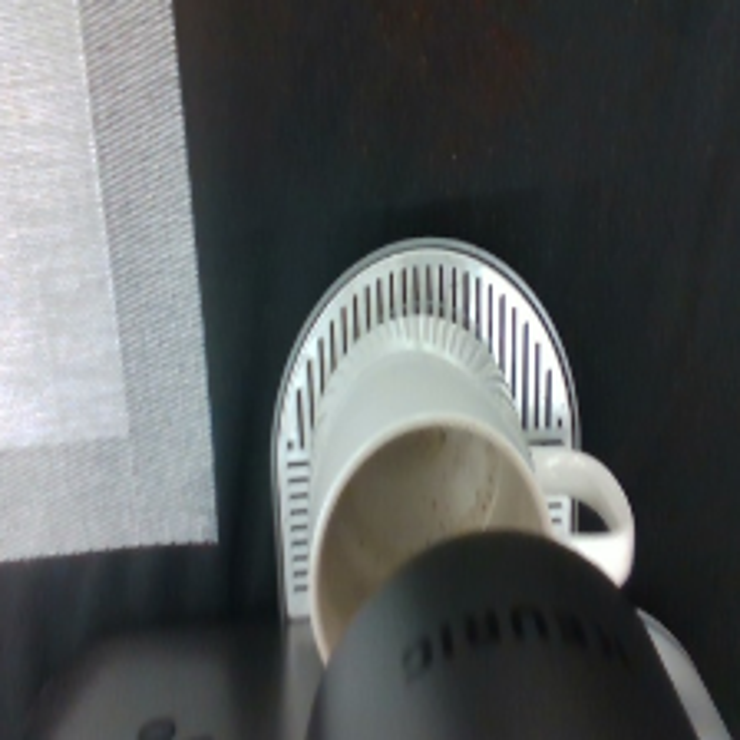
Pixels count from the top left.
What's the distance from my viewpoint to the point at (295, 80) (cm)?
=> The camera is 37.7 centimetres from the point at (295, 80).
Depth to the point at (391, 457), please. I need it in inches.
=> Its depth is about 15.5 inches.
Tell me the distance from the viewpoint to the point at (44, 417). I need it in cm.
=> Its depth is about 40.9 centimetres.
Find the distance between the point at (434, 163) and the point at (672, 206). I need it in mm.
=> roughly 116 millimetres
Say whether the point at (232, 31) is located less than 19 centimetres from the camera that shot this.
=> no
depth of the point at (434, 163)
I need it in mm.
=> Roughly 387 millimetres from the viewpoint.
